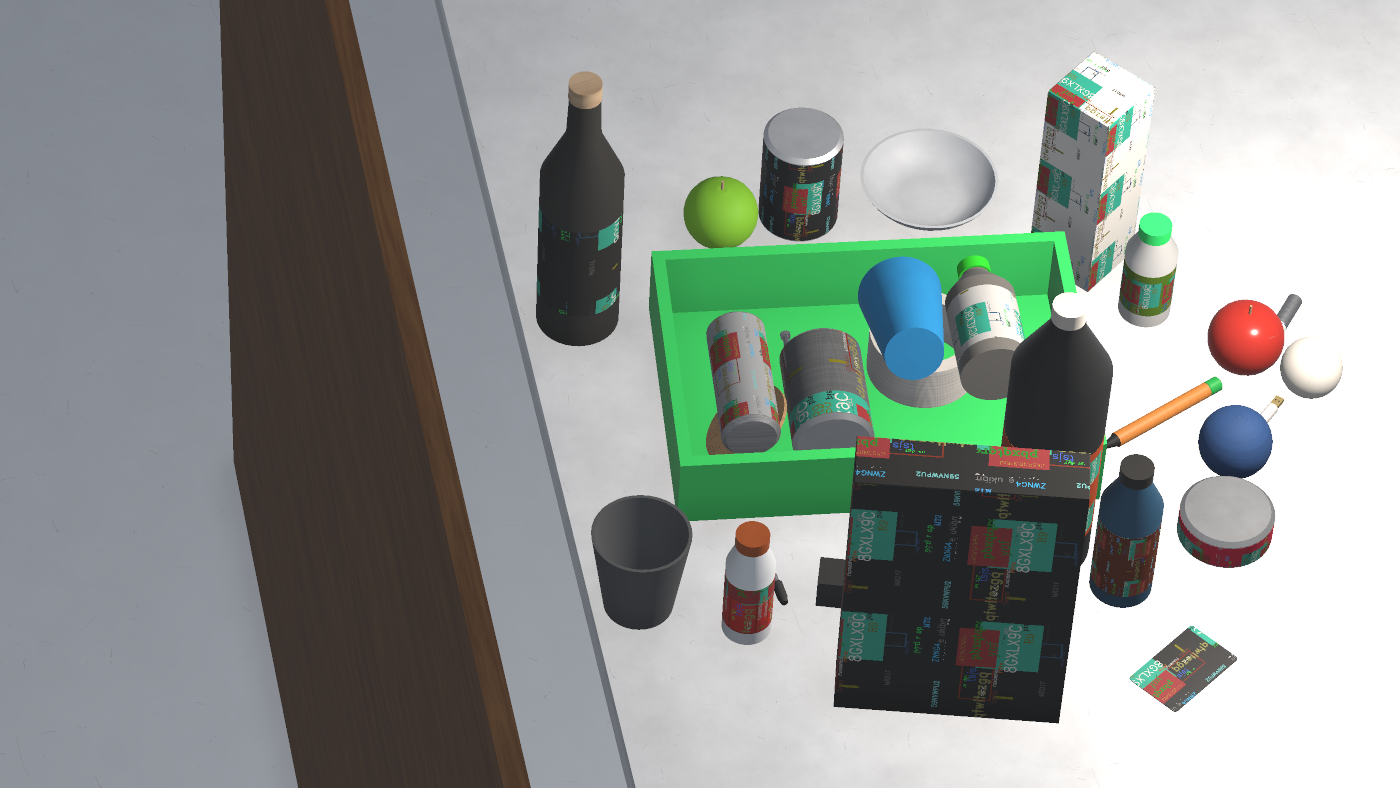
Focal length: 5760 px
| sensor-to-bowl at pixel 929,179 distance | 17.7 ft |
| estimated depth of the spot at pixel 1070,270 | 17.2 ft |
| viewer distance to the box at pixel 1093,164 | 17.1 ft |
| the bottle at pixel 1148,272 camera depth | 17.2 ft |
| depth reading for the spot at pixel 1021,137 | 17.9 ft |
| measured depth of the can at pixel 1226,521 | 16.7 ft |
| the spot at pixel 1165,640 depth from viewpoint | 16.6 ft |
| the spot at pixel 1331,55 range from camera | 18.2 ft |
